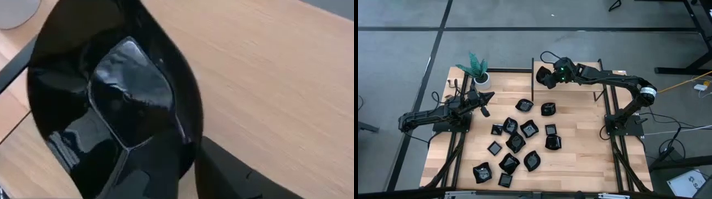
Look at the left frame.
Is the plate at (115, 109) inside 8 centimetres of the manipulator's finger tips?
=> yes
